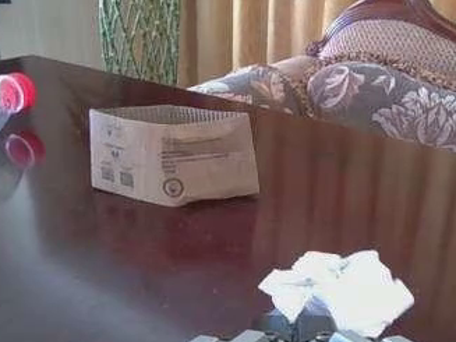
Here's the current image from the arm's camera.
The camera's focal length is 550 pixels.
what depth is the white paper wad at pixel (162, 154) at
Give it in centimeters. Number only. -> 33.1
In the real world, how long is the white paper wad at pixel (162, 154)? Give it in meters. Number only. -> 0.107
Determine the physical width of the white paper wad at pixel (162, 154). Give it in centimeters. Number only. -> 6.3
